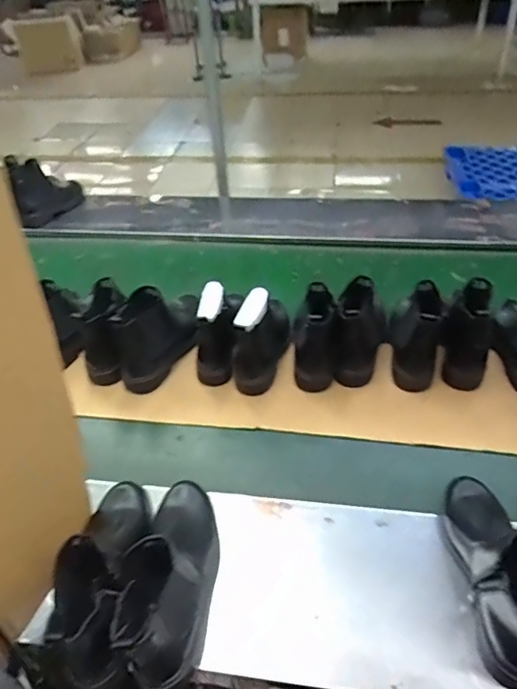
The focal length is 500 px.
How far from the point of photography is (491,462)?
818mm

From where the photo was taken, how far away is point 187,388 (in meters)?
0.979

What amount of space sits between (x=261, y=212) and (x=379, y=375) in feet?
3.029

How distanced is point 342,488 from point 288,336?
0.333 meters

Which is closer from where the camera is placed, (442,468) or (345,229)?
(442,468)

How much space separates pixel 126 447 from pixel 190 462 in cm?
15.3

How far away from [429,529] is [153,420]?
522 millimetres

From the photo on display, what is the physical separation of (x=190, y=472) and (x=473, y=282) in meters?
0.619

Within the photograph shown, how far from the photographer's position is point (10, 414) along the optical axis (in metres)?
0.542

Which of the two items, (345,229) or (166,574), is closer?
(166,574)

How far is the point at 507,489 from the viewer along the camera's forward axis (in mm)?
809

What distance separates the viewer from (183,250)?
138.1cm

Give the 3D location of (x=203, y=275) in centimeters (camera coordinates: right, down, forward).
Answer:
(-15.3, -19.2, 139.2)

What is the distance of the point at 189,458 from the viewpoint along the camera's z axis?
89.2 cm

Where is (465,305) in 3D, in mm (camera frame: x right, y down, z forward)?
(352, -67, 848)

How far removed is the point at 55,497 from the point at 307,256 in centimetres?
89.7

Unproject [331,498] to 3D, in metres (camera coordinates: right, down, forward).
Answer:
(0.129, 0.272, 0.879)

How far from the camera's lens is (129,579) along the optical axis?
54.3cm

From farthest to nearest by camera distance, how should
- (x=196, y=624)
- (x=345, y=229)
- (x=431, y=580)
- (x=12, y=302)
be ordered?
(x=345, y=229)
(x=431, y=580)
(x=196, y=624)
(x=12, y=302)

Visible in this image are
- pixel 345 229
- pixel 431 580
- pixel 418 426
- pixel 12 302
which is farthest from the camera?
pixel 345 229

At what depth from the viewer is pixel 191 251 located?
1.380 m

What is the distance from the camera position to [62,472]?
59.5 centimetres

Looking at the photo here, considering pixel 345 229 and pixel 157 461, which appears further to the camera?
pixel 345 229
